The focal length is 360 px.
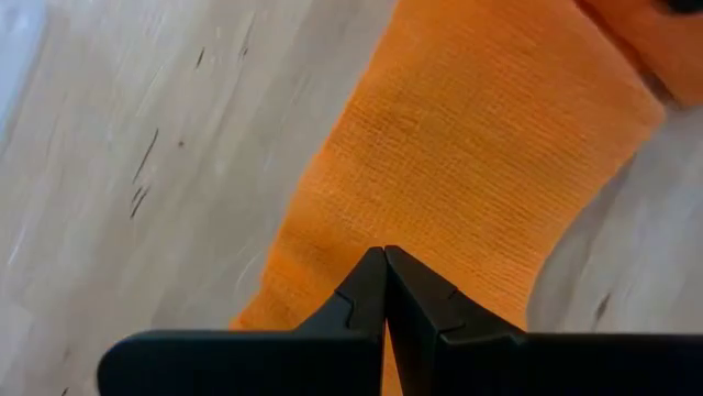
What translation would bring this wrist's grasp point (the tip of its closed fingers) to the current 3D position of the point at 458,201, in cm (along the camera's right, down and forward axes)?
(3.1, -1.9, 3.1)

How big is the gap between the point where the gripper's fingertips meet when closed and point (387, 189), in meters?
0.04

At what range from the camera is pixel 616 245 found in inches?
5.94

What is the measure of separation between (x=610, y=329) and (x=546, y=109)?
0.327 feet

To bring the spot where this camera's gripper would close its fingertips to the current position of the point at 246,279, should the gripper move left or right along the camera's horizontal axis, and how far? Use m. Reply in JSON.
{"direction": "left", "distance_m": 0.056}

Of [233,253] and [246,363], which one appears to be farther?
[233,253]

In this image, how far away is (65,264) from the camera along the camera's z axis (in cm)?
15.0

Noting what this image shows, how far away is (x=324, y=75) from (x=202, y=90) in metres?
0.05

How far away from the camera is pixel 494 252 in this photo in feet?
0.47

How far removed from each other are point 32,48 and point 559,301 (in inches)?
9.66

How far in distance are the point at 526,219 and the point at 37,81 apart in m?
0.21

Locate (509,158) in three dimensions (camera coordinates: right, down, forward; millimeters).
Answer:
(61, -16, 140)

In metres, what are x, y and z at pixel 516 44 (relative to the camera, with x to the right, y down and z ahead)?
(0.060, -0.058, 0.130)

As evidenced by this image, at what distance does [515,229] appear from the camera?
14.1cm

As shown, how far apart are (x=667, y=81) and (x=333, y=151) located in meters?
0.13

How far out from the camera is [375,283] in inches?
3.05

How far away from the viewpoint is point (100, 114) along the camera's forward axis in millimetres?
147

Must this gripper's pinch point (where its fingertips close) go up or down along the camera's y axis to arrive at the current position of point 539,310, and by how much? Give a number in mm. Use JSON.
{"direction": "down", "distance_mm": 28}

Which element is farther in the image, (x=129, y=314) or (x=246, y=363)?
(x=129, y=314)

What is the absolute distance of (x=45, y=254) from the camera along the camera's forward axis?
0.15m

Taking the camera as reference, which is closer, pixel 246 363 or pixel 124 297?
pixel 246 363

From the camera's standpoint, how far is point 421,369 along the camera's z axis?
0.228ft

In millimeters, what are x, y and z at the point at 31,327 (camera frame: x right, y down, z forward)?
(-138, 54, 151)

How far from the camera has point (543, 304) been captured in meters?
0.15
